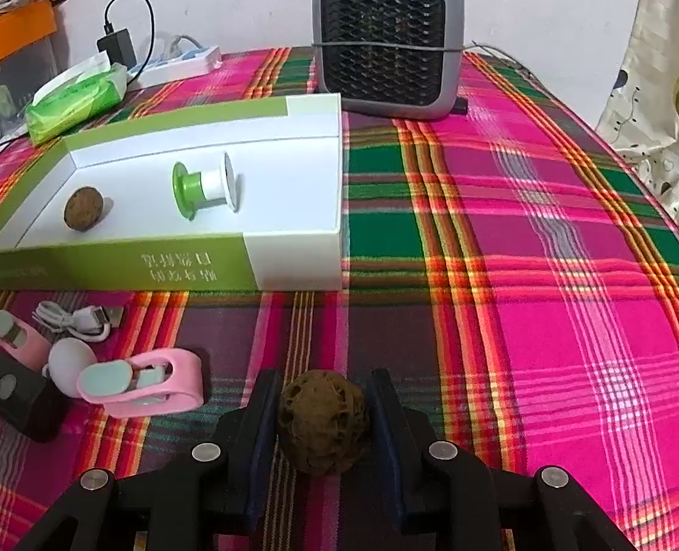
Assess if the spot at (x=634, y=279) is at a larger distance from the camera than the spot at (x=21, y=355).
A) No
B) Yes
B
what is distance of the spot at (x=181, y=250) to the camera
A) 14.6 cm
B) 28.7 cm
A
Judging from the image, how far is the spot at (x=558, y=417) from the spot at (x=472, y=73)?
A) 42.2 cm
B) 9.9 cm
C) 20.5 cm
A
